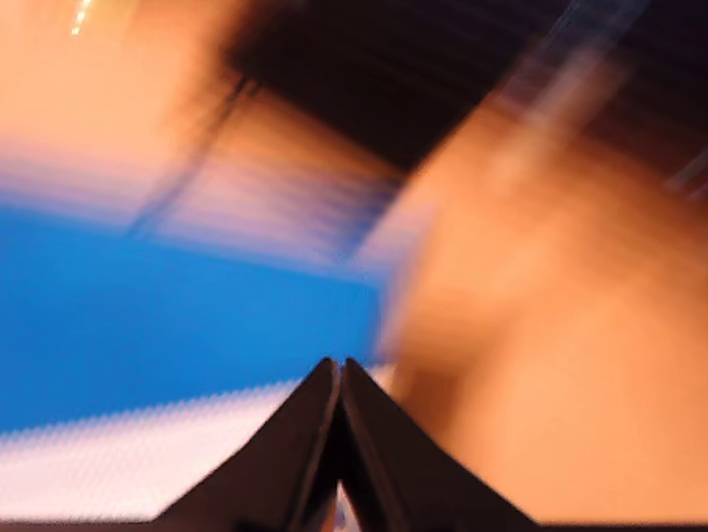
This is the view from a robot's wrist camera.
(1) If I'm looking through this camera, how far away is the surface at (x=610, y=411)? Answer in centimeters. Leave out the unit.
Solution: 37.8
(2) Distance of the surface at (x=406, y=142) from the lens? Answer in centimeters. Leave out the unit.
Solution: 47.2
(3) Tell me the distance between the camera and the surface at (x=593, y=301). Answer in centimeters. Leave out the unit.
Solution: 41.1
(4) From where this photo was taken, how far away is the surface at (x=192, y=275)? Answer in centimeters. Leave out the unit.
Solution: 28.8
(5) Depth check: which is nearer the camera, the surface at (x=432, y=138) or the surface at (x=665, y=503)?
Solution: surface at (x=665, y=503)
(6) How far away does the surface at (x=490, y=311) sit from the point where this was shot? Answer in centimeters. Leave out the unit.
Solution: 40.8
